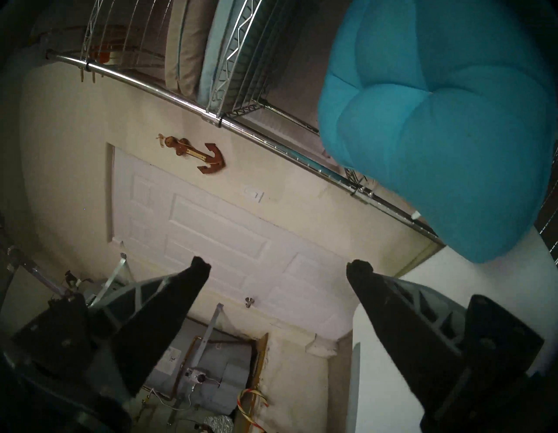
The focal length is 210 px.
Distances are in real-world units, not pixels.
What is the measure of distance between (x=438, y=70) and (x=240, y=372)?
1836 mm

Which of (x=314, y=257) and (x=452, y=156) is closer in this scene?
(x=452, y=156)

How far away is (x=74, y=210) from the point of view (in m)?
1.387

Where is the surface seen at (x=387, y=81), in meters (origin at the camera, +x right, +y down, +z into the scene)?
(0.158, -0.191, 0.276)

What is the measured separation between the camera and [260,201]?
1091 millimetres

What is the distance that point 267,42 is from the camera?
1.652ft

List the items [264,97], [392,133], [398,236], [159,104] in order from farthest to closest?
1. [398,236]
2. [159,104]
3. [264,97]
4. [392,133]

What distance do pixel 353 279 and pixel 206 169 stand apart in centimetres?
102.6

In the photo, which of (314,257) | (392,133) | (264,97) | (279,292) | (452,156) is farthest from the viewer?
(279,292)

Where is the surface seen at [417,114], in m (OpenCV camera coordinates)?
(0.157, -0.112, 0.216)

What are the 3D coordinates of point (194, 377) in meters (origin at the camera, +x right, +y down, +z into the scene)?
(-0.559, 1.098, 1.273)

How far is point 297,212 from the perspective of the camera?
42.88 inches

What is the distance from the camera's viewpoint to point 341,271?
51.08 inches

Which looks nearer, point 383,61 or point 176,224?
point 383,61

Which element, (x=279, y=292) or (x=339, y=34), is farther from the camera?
(x=279, y=292)

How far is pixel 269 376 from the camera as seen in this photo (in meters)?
1.421

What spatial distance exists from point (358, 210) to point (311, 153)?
1.184 feet

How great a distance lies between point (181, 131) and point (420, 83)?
994 millimetres

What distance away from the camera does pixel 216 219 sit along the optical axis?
1.236 metres

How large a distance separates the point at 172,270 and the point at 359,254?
4.362ft

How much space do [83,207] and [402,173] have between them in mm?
1930

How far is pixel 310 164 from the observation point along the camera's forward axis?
439 mm

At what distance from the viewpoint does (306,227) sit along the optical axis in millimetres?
1125
